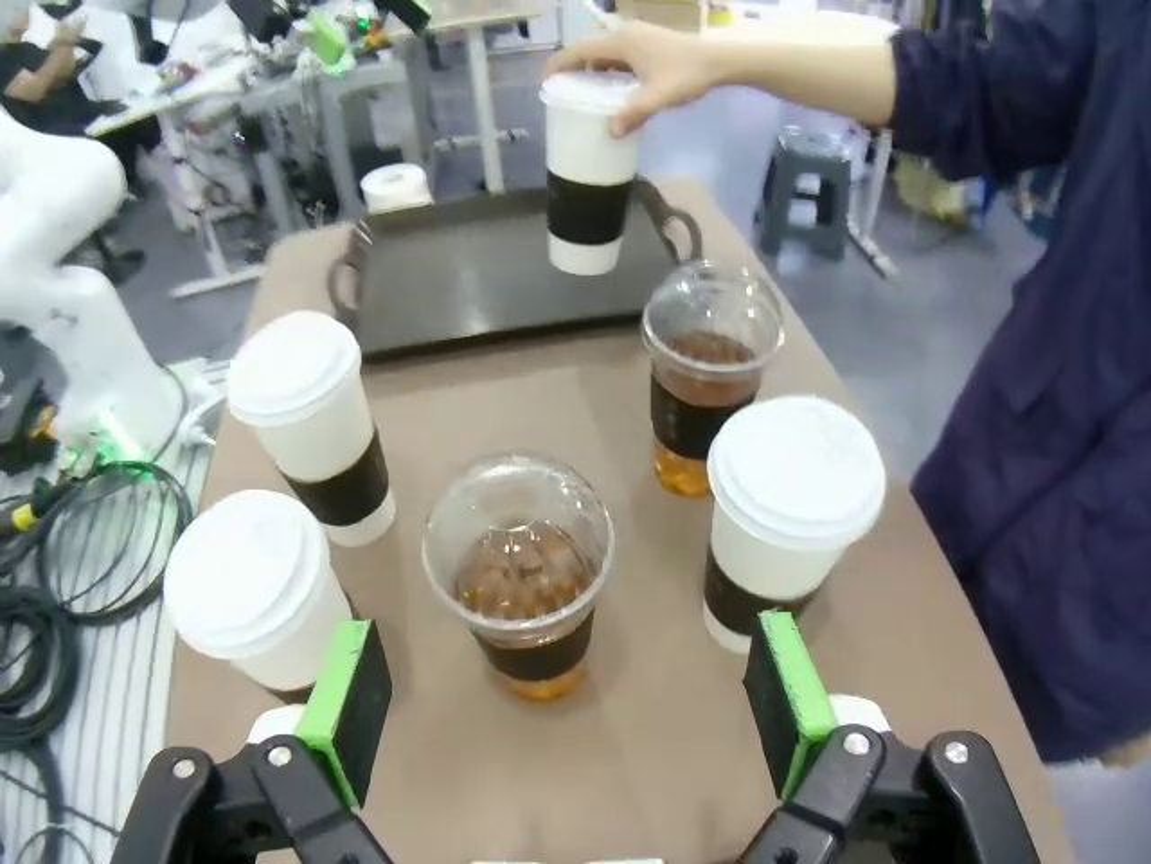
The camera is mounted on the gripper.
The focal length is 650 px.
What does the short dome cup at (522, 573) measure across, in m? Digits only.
0.083
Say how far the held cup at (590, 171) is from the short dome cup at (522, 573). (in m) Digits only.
0.342
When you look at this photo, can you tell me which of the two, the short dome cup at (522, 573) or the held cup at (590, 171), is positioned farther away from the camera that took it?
held cup
